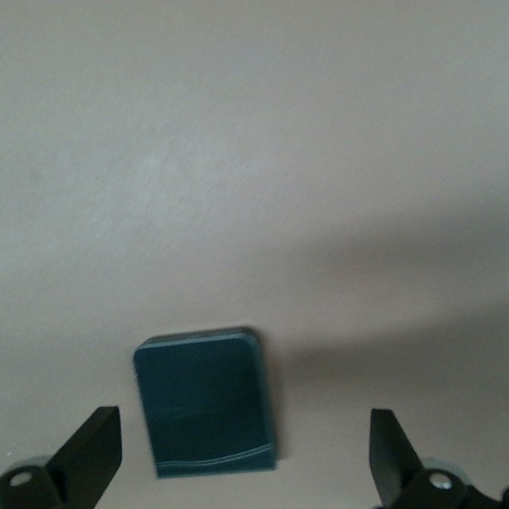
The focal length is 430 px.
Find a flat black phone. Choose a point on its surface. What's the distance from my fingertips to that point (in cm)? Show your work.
Where the fingertips would meet: pixel (249, 419), depth ~ 16.4 cm
Flat black phone: pixel (206, 404), depth ~ 23.9 cm
Ahead = object depth - fingertip depth = 23.9 - 16.4 = 7.5 cm
Right of the fingertips ~ -2.9 cm
Down from the fingertips ~ 1.9 cm
Total distance = sqrt(ahead**2 + right**2 + down**2) = sqrt(7.5**2 + (-2.9)**2 + 1.9**2) = 8.3 cm
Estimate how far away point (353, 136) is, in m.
0.228
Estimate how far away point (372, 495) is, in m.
0.255
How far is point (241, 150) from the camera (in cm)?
23.3
